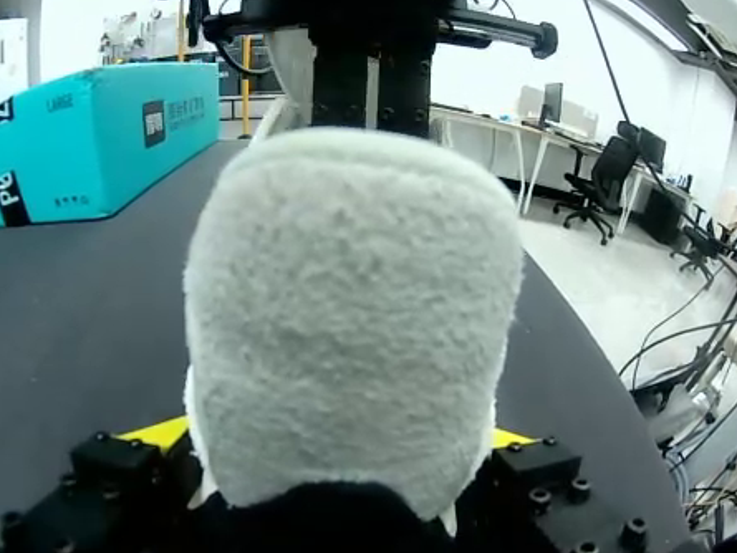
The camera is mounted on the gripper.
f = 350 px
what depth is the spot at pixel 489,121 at About 95.4 inches from the camera.
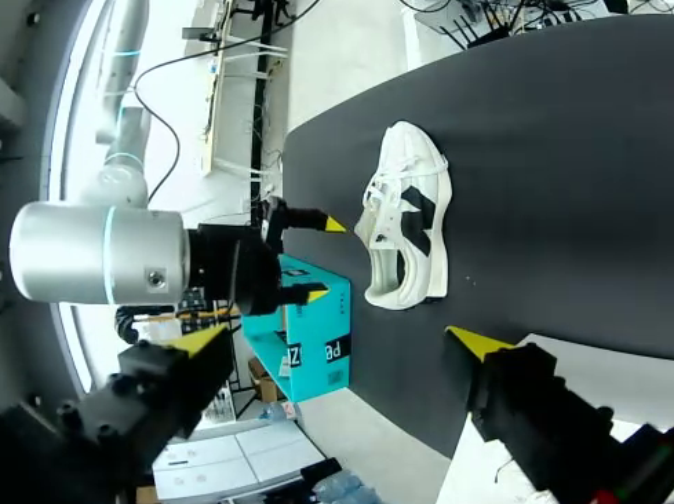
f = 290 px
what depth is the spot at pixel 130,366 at About 2.5 inches from the camera.
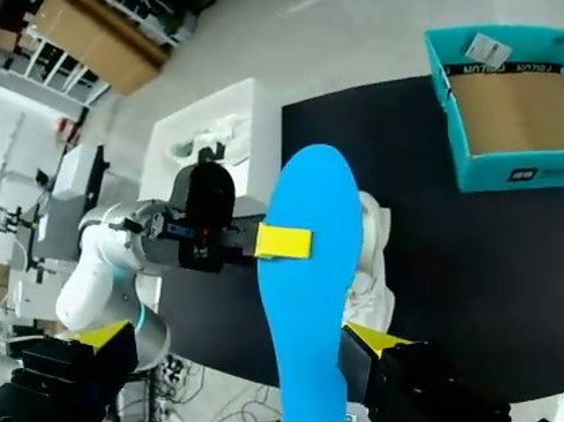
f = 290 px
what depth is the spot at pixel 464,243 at About 18.0 inches from the camera.
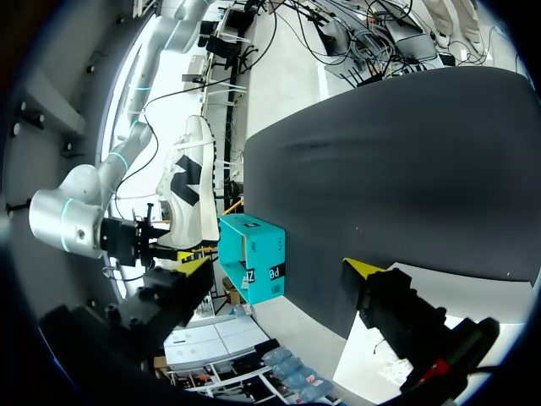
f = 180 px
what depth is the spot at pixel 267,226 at About 27.0 inches from the camera.
